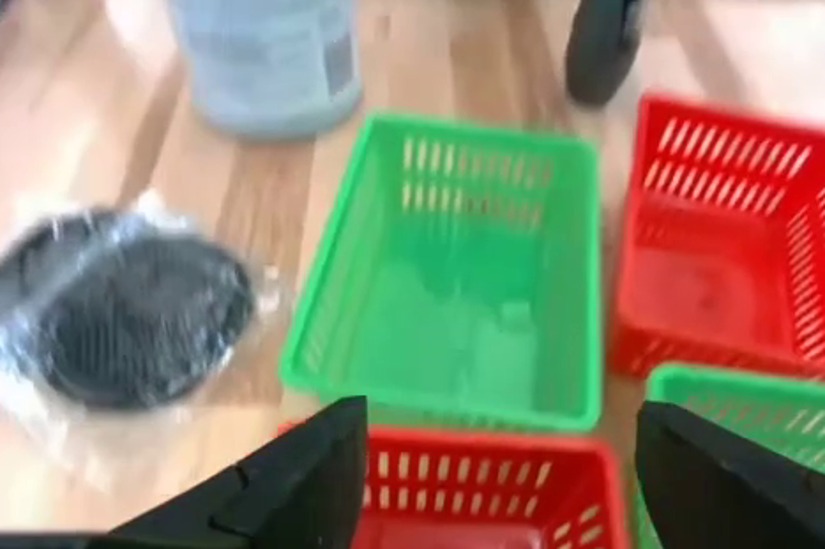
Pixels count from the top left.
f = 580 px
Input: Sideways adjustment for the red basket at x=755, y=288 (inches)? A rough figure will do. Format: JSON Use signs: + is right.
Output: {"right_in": 6}
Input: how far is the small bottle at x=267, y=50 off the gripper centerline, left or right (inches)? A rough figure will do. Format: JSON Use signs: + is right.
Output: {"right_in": -4}
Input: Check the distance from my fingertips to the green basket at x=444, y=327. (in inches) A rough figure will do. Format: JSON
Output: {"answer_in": 7}
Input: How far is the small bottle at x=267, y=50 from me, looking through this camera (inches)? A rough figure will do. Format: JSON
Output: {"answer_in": 12}
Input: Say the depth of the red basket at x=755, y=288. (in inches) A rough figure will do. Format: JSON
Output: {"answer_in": 12}
